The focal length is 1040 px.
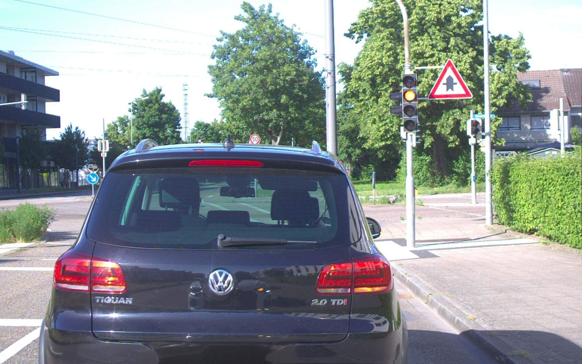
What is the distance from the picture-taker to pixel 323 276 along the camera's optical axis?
467 cm

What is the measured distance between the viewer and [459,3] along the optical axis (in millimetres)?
50139

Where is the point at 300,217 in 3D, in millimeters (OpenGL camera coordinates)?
(51, -174, -4668)

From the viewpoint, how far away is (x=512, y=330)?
370 inches

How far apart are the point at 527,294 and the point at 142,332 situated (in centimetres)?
808

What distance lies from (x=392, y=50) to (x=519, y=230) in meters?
28.3

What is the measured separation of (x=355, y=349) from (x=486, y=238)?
16887 millimetres

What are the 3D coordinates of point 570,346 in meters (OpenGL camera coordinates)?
(2.28, -1.35, -8.43)

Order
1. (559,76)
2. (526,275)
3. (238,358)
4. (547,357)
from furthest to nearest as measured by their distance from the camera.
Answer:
1. (559,76)
2. (526,275)
3. (547,357)
4. (238,358)

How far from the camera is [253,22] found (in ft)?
224

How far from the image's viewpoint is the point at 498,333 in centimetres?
917

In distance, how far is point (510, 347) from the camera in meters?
8.42

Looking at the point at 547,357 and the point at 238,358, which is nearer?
the point at 238,358

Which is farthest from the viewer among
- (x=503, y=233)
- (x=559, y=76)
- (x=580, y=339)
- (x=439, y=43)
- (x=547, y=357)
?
(x=559, y=76)

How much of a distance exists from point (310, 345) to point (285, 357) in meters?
0.13

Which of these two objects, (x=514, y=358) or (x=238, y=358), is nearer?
(x=238, y=358)

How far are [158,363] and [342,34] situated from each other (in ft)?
157

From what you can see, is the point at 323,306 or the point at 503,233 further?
the point at 503,233

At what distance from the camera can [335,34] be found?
169 ft

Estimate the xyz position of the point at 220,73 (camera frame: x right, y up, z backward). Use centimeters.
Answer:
(-461, 700, -7020)

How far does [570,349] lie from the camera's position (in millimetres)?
8278

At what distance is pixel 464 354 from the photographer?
890 cm

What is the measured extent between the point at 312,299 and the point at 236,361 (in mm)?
447
